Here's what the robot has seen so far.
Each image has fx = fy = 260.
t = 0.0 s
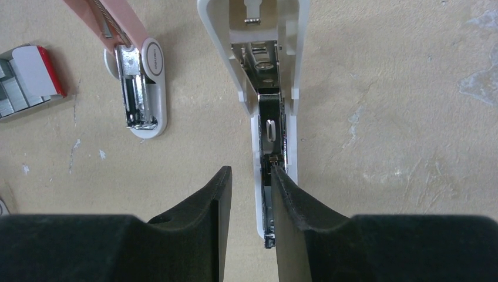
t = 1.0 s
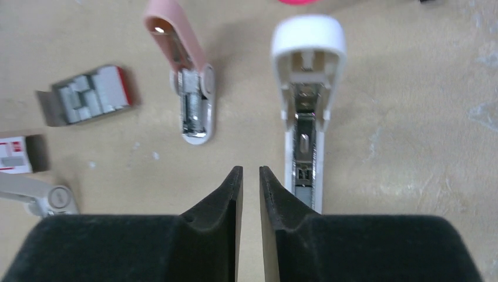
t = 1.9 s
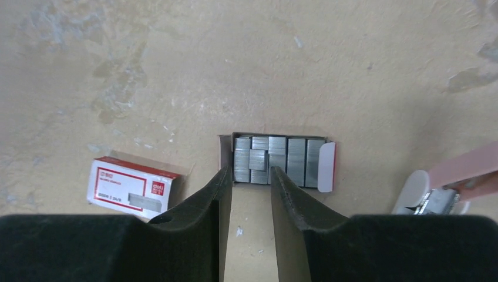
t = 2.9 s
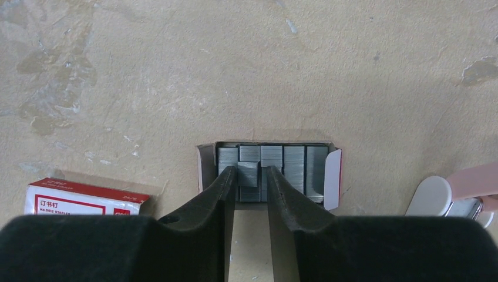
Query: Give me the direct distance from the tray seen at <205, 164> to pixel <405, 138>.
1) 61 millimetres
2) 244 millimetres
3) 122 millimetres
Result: 3
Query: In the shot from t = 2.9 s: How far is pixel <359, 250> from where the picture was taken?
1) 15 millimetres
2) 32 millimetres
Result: 2
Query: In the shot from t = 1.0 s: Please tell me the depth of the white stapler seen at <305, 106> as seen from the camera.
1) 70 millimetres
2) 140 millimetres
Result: 2
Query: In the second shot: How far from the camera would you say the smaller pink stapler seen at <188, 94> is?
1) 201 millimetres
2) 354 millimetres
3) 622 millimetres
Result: 1
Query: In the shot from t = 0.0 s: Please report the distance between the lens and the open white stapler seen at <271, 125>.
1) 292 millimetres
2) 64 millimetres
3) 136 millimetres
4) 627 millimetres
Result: 3
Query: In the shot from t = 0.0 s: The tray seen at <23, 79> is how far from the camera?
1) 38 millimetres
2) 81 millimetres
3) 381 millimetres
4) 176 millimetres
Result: 4
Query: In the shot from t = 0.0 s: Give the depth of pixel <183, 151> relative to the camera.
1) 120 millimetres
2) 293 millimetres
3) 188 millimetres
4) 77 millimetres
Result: 3
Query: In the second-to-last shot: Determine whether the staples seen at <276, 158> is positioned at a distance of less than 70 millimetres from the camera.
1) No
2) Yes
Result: 1
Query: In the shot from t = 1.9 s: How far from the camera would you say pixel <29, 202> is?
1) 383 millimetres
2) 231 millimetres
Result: 2
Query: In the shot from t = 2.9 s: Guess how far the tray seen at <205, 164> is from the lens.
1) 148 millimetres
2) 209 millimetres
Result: 1
